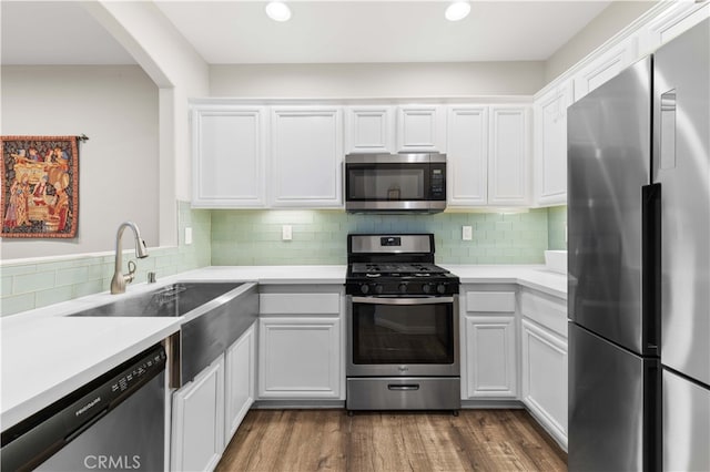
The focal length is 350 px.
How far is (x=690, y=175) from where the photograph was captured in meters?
0.82

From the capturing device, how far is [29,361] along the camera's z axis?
83cm

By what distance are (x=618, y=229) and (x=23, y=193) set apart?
404 cm

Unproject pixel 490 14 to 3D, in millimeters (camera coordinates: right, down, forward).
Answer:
(900, -1465, 2318)

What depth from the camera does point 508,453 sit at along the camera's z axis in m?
1.90

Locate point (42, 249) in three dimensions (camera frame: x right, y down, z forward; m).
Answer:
(-2.64, 0.12, 2.96)

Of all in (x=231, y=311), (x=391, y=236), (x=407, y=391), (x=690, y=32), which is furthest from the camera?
(x=391, y=236)

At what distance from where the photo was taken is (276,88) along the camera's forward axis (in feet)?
9.71

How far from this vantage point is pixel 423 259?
289 cm

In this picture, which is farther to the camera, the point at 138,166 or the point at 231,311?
the point at 138,166

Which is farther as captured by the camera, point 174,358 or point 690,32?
point 174,358

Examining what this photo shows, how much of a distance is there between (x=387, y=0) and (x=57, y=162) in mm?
2974

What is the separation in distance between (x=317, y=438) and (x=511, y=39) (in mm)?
3039

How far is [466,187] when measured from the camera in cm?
265

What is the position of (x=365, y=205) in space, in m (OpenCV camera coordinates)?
(0.08, -0.22, 2.54)

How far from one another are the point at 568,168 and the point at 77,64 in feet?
12.5

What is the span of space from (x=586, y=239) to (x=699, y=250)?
422 millimetres

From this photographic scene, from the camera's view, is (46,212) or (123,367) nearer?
(123,367)

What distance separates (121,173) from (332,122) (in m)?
1.91

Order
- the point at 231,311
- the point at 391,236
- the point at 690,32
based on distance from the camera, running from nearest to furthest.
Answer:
1. the point at 690,32
2. the point at 231,311
3. the point at 391,236

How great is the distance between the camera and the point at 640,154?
3.19 ft

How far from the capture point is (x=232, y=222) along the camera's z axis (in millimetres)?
2967

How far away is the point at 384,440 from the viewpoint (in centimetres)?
202
